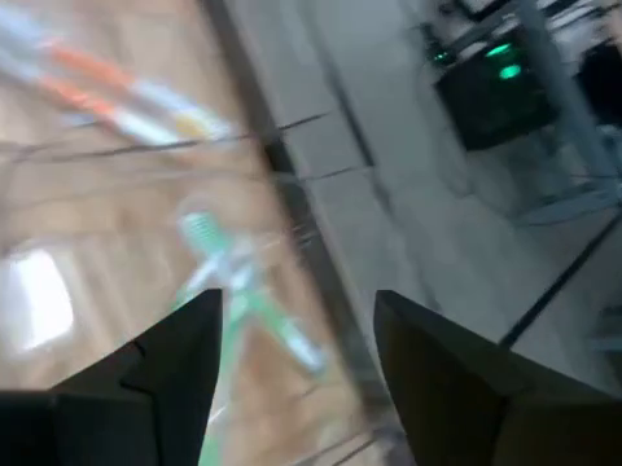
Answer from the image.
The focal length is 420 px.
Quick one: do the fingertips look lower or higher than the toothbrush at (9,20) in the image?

lower

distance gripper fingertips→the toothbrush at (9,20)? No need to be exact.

roughly 0.31 meters

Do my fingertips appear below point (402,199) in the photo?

yes

